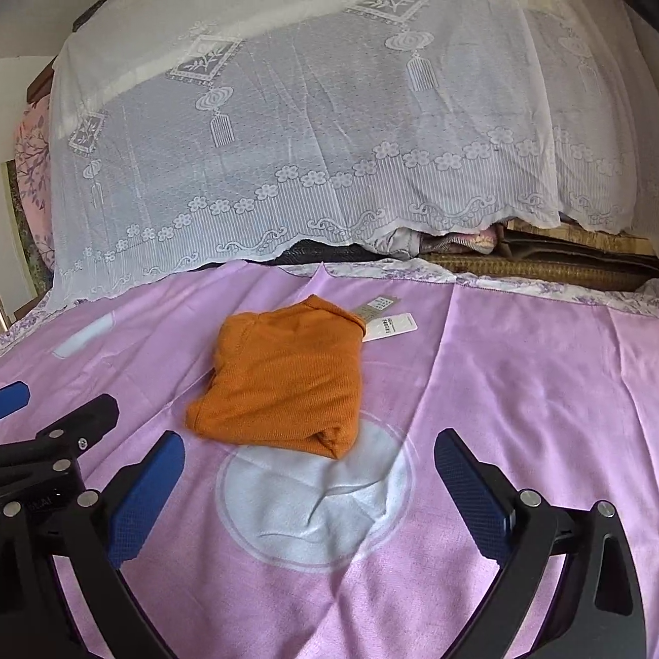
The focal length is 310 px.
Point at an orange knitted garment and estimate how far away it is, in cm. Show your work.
Location: (287, 380)
Edge pixels: (213, 360), (361, 382)
Span in pixels = sqrt((361 - 213)^2 + (382 - 360)^2) = 150 px
Physical span ≈ 14.6 cm
Depth = focal length * physical span / span in pixels = 310 * 14.6 / 150 = 30.2 cm
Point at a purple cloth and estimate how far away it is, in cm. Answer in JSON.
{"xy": [282, 598], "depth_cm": 14.3}
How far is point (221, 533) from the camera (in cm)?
18.8
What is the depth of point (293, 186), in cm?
61.0
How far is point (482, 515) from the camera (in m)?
0.072
